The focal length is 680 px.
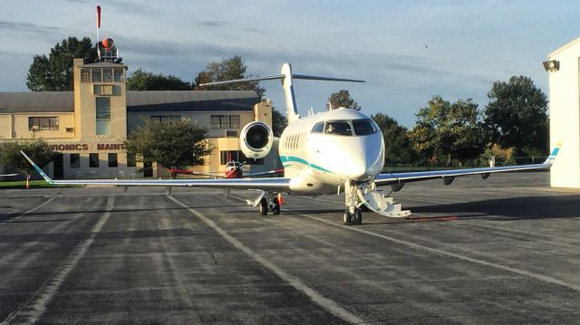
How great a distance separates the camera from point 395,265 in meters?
11.5

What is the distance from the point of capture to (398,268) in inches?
442

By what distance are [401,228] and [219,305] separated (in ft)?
33.2

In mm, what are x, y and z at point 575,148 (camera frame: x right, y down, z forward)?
(16597, -789, 39625)

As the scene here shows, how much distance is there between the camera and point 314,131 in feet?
66.0

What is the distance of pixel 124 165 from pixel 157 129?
9.17 metres

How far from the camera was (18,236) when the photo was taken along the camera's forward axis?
1772 cm

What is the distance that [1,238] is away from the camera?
1731 cm

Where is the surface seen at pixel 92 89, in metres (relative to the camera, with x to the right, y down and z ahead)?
(-21.55, -8.02, 74.62)

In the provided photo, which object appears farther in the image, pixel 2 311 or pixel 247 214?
pixel 247 214

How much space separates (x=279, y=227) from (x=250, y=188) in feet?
8.92

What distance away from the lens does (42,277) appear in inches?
429

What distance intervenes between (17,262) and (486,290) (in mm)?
8440

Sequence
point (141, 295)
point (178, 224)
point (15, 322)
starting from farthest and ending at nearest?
point (178, 224) > point (141, 295) > point (15, 322)

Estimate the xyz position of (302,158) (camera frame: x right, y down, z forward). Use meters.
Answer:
(0.38, -0.11, 21.36)

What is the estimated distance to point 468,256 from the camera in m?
12.5

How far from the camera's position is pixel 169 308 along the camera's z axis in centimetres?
830

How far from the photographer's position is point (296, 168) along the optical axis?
2230cm

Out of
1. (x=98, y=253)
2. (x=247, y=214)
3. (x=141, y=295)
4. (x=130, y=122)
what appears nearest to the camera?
(x=141, y=295)

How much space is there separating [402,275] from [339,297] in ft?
6.53

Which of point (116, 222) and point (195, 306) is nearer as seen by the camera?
point (195, 306)

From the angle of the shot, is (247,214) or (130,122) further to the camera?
(130,122)

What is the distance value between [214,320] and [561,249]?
8.39m
